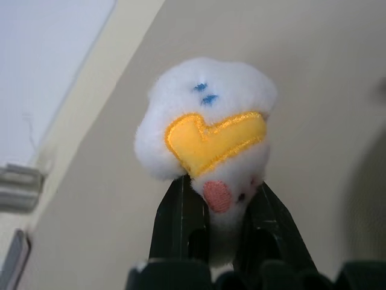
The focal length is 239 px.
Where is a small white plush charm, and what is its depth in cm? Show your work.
Position in the image: (205, 114)
Opposite edges: (140, 125), (265, 167)
Apparent size = √((265 - 140)² + (167 - 125)²) = 132 px
Physical size ≈ 4.2 cm
Depth = focal length · physical size / apparent size = 239 · 4.2 / 132 = 7.6 cm
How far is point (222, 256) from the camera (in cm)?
7.1
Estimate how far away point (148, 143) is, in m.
0.074
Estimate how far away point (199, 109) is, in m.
0.071
